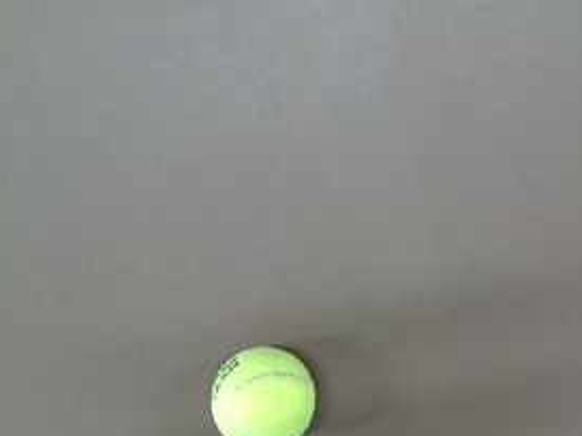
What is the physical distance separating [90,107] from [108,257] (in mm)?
97

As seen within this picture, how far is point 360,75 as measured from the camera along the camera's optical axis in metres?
0.53

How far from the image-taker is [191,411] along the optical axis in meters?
0.57

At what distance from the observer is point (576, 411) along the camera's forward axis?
21.43 inches

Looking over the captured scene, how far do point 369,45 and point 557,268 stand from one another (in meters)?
0.19

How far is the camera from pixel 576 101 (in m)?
0.52

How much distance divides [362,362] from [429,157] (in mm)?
145

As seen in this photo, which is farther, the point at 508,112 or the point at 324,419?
the point at 324,419

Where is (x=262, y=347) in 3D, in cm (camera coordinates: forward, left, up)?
(56.1, 1.9, -8.7)

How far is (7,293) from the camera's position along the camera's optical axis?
0.57 metres

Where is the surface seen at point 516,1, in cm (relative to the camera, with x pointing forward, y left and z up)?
(51.8, -14.2, 13.6)

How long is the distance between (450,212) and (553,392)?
0.14 m

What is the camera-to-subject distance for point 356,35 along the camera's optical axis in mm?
531

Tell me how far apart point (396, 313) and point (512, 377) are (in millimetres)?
91

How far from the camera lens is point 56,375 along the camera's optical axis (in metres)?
0.58

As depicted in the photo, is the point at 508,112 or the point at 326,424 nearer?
the point at 508,112

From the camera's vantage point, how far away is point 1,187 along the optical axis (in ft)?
1.86

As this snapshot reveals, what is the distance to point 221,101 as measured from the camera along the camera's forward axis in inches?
21.44

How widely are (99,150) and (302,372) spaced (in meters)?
0.19

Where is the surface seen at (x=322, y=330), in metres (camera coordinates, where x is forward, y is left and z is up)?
(0.556, -0.021, -0.076)
